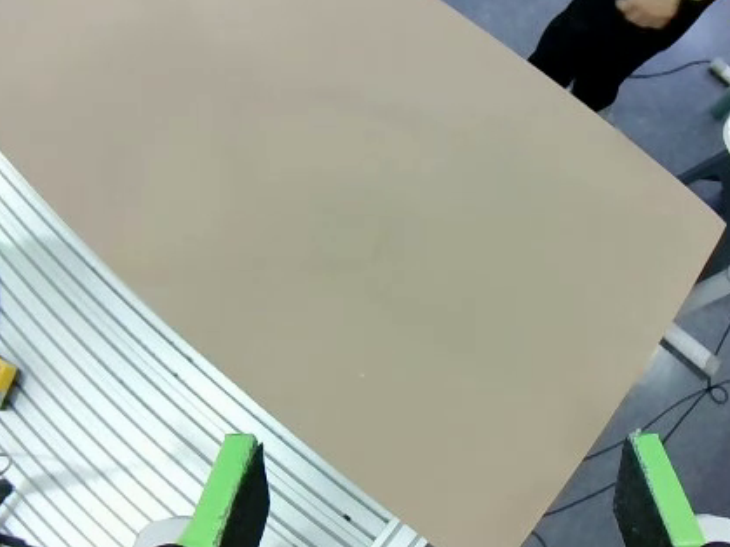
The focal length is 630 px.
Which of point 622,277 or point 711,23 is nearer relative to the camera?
point 622,277

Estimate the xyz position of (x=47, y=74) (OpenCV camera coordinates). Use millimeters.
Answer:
(-473, -293, 824)

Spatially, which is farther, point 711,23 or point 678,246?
point 711,23

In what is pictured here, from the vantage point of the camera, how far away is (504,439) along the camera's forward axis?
0.71 m

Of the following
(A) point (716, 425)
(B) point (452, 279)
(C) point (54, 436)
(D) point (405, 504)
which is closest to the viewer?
(D) point (405, 504)

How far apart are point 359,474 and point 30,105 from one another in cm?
68.3

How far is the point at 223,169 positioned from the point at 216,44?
0.661 ft

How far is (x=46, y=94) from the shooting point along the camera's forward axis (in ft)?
2.67

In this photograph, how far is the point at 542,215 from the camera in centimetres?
79.6

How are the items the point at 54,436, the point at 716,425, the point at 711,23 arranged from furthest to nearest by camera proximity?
the point at 711,23 > the point at 716,425 > the point at 54,436

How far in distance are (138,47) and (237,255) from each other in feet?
1.18

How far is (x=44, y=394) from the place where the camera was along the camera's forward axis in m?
0.84

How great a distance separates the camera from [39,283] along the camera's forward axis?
0.89 metres

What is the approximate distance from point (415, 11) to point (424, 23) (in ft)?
0.08

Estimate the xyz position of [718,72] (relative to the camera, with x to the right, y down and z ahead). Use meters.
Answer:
(1.238, -0.725, 1.916)

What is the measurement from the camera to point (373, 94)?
0.83m

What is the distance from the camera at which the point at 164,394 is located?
0.85m

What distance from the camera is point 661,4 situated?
0.92 m

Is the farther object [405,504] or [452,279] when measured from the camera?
[452,279]

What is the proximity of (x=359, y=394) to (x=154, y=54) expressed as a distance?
55.3 cm

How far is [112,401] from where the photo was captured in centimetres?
84.3

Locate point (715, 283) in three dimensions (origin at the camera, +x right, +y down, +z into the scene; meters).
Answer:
(0.808, 0.020, 1.309)

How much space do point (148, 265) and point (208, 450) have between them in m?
0.27
